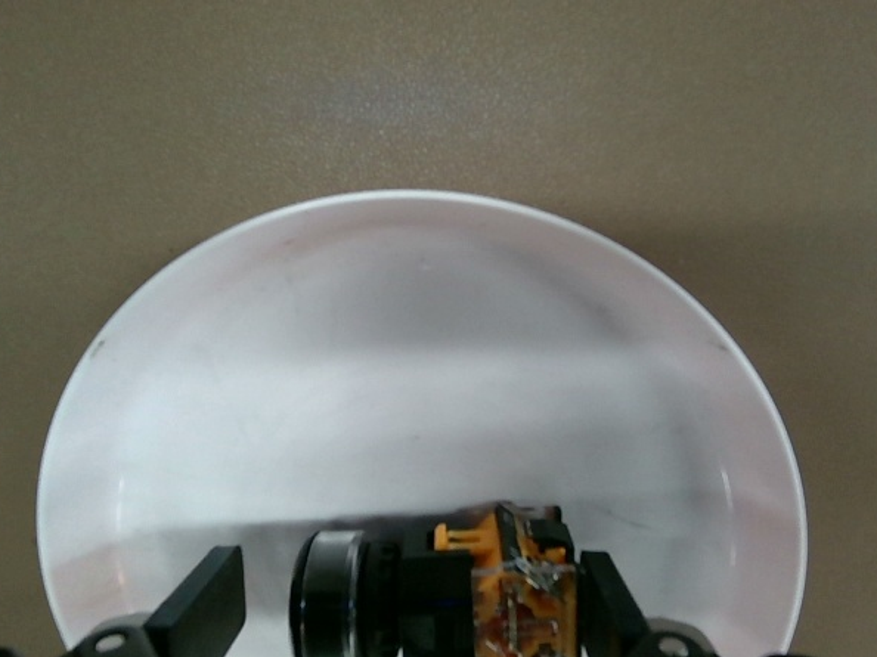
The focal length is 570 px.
(1) How much higher or lower than the tool line is the small white plate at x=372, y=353, as seen by the wrist camera?
1) up 0.063 metres
2) down 0.063 metres
Solution: 1
(2) What lateral offset do the fingertips have to make up to be aligned with the small white plate? Use m.
Solution: left 0.010 metres
